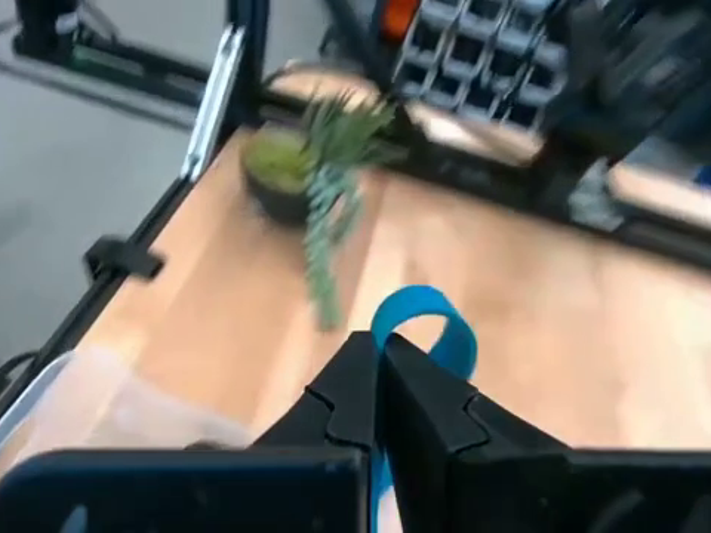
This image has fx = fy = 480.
The spot at x=353, y=437 — depth, in millimetres? Roughly is fine.
It's 61 mm away.
I want to know how far the spot at x=134, y=370 is from the spot at x=353, y=437. I need it in millimetres. Roughly is fine.
Around 309 mm, point to point.
How distant is the spot at x=12, y=459 from the spot at x=31, y=213, in millimetres? Roughly is fine.
1340 mm
